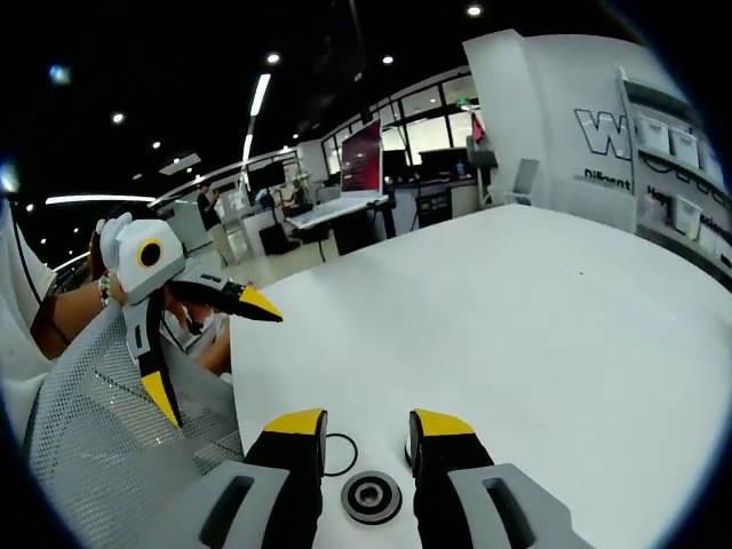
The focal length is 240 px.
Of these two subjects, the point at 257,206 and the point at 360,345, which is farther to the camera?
the point at 257,206

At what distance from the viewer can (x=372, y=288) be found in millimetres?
433

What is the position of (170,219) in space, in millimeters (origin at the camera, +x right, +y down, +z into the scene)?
(-4262, -1585, 3748)

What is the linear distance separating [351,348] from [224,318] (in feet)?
1.861

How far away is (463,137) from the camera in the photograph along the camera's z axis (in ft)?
8.960

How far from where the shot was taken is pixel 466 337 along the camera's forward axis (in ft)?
0.910

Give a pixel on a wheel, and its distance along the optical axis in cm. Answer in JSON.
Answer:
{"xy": [373, 495], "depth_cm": 12.4}

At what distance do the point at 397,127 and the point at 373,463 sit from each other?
4615 mm

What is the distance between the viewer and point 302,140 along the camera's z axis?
4482mm

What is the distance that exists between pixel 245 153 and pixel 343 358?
220.87 inches

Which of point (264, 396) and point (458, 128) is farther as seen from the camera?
point (458, 128)

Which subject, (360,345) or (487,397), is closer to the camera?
(487,397)

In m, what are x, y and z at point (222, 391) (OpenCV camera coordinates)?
(-0.189, 0.128, 0.253)

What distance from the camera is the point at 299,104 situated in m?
3.123

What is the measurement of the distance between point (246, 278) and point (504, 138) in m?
3.363

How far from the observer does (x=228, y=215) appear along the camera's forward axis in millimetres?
4143

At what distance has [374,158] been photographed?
60.5cm

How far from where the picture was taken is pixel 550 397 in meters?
0.171
